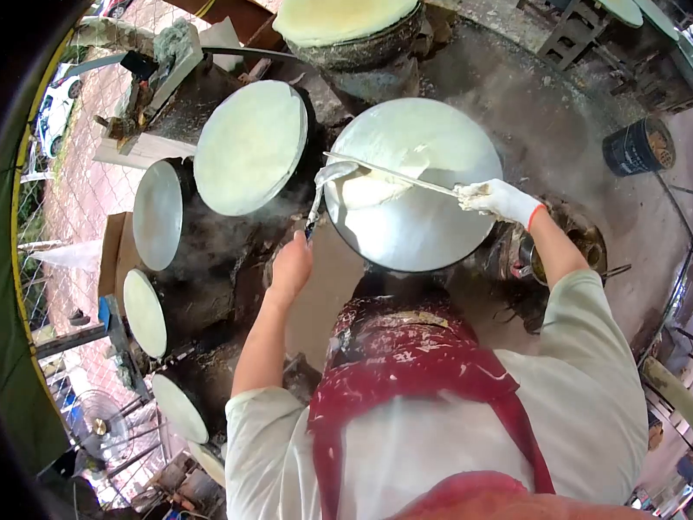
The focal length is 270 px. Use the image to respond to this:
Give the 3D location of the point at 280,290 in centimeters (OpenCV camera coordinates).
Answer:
(-11.2, 4.9, 43.7)

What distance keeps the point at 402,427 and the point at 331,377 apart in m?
0.139

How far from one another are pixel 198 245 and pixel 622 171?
2.133m

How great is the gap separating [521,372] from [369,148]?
0.508 m

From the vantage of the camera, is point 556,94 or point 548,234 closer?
point 548,234

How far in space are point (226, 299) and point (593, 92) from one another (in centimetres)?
255.4

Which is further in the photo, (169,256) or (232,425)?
(169,256)

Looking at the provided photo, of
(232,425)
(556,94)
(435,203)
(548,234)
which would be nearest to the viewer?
(232,425)

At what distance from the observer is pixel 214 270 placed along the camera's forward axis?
1.107 metres

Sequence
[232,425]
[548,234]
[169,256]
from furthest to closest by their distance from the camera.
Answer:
[169,256]
[548,234]
[232,425]

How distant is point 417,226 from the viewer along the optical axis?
54.7 cm

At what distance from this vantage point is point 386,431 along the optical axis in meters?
0.206

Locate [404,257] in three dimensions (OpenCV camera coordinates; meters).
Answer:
(0.126, -0.005, 0.574)

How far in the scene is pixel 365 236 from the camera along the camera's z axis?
58.1cm

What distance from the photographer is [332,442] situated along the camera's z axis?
0.685ft

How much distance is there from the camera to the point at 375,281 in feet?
4.228

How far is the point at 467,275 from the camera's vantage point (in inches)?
47.57

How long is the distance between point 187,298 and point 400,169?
98.3 cm

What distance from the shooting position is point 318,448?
0.674 feet

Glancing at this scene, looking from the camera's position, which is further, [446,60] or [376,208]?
[446,60]

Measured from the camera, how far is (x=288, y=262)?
1.508ft

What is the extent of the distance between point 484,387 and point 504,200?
32.3 centimetres

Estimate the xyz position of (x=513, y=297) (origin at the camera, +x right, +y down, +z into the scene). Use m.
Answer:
(0.456, 0.101, 0.626)
